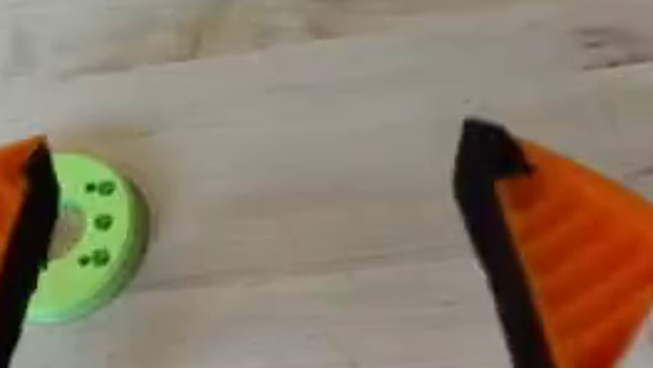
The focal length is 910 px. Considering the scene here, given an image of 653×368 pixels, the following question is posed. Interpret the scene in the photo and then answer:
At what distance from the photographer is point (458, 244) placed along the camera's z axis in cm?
45.6

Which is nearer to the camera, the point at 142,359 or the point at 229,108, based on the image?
the point at 142,359

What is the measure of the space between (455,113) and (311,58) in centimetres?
8.8

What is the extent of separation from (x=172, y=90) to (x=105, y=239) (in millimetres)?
105

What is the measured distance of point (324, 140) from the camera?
0.492 metres

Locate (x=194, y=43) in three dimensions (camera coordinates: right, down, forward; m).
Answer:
(-0.079, -0.084, 0.532)

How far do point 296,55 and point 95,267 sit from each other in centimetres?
16.5

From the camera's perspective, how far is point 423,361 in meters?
0.435

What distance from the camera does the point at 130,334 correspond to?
18.01 inches

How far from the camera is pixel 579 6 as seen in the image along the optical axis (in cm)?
50.7

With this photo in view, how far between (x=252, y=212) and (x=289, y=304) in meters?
0.054

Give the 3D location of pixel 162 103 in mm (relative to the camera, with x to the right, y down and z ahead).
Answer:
(-95, -47, 517)

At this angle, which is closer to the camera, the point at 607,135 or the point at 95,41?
the point at 607,135

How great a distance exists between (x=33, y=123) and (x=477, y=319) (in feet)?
0.900

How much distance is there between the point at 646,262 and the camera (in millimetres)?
141

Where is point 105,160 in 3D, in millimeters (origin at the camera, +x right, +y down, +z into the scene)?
(-125, -13, 505)

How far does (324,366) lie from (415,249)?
0.073 meters

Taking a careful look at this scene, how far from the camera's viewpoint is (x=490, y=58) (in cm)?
50.0

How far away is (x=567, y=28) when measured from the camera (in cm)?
50.2

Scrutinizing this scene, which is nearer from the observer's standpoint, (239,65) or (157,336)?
(157,336)

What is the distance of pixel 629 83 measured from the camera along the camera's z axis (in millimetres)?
482
